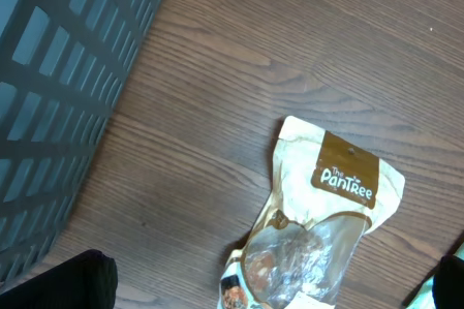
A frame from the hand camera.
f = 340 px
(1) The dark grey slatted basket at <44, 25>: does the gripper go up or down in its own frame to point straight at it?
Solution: up
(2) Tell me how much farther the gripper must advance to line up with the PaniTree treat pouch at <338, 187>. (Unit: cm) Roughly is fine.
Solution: approx. 21 centimetres
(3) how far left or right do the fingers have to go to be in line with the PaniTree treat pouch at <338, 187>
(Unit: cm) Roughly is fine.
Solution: right by 6 centimetres
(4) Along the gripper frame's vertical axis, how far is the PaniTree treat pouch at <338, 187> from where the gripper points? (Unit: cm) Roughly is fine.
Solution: down by 10 centimetres
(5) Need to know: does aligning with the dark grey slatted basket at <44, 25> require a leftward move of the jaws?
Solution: yes
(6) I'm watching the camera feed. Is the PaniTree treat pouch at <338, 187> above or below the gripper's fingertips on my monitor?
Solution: above
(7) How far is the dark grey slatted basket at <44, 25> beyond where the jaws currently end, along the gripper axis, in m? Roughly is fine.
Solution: approx. 0.10 metres
